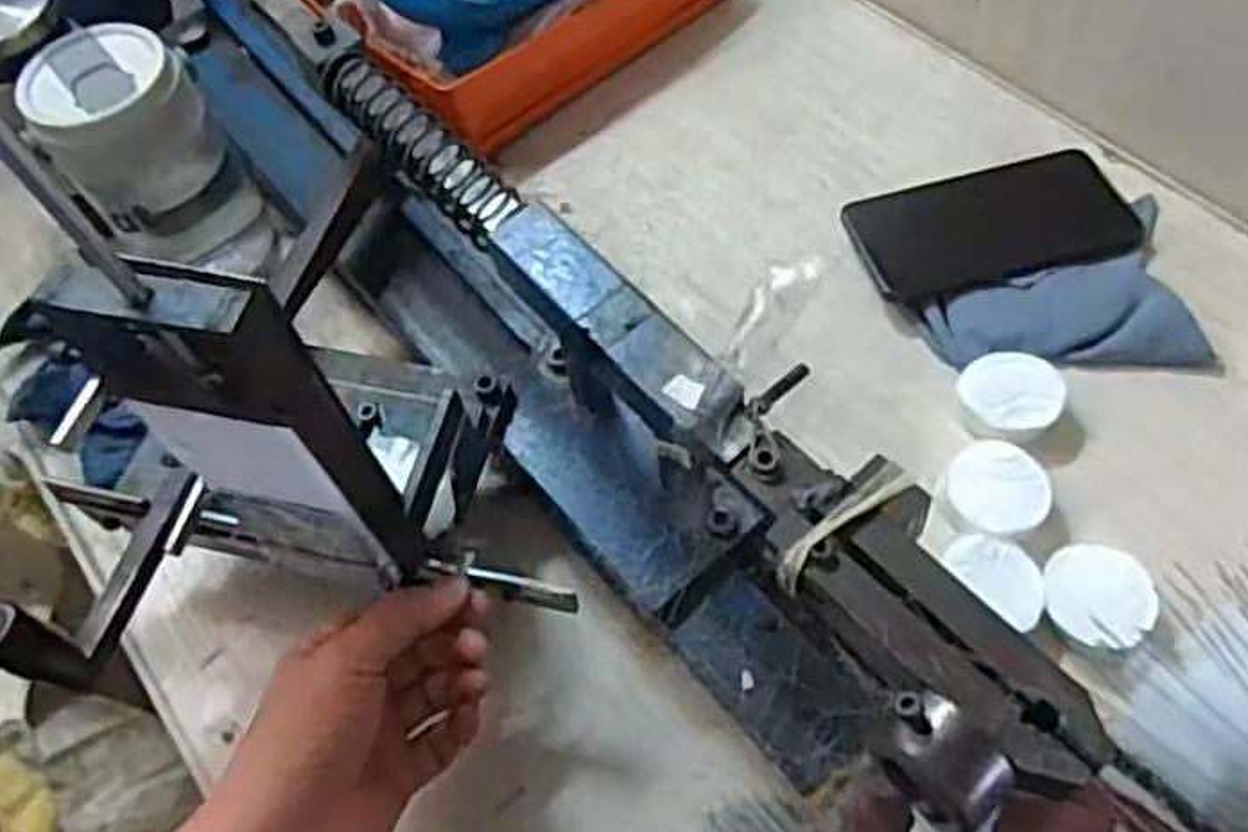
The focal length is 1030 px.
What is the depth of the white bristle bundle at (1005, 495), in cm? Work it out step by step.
Edge pixels: (944, 489), (1052, 489)
Actual size ≈ 5.2 cm
Size in the image = 1052 - 944 = 108 px
Distance from the camera = focal length * actual size / size in the image = 1030 * 5.2 / 108 = 49.6 cm
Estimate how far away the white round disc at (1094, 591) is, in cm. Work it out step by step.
Edge pixels: (1043, 599), (1160, 599)
Actual size ≈ 5.3 cm
Size in the image = 1160 - 1043 = 117 px
Distance from the camera = focal length * actual size / size in the image = 1030 * 5.3 / 117 = 46.7 cm
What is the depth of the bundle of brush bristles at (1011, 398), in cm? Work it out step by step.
Edge pixels: (956, 398), (1068, 398)
Actual size ≈ 5.7 cm
Size in the image = 1068 - 956 = 112 px
Distance from the camera = focal length * actual size / size in the image = 1030 * 5.7 / 112 = 52.4 cm
